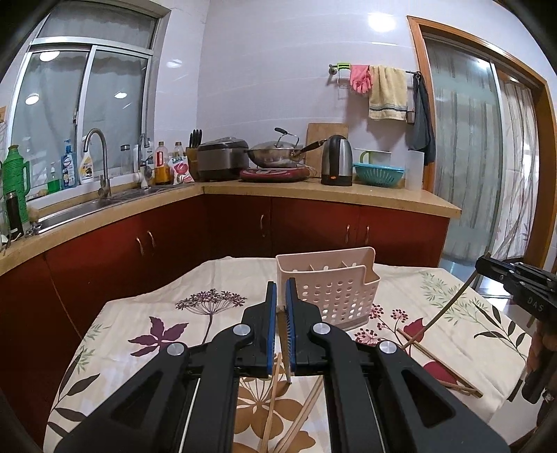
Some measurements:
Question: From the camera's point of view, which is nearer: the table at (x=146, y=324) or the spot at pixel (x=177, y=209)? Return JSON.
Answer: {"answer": "table at (x=146, y=324)"}

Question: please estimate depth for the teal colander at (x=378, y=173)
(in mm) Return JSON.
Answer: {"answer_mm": 923}

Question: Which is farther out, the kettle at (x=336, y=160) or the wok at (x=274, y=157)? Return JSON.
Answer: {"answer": "wok"}

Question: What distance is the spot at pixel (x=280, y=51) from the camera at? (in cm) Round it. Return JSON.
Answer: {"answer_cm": 109}

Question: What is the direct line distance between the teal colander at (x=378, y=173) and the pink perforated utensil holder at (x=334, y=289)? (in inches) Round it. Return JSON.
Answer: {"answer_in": 32}

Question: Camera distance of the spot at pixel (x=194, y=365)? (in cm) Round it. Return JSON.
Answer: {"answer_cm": 6}

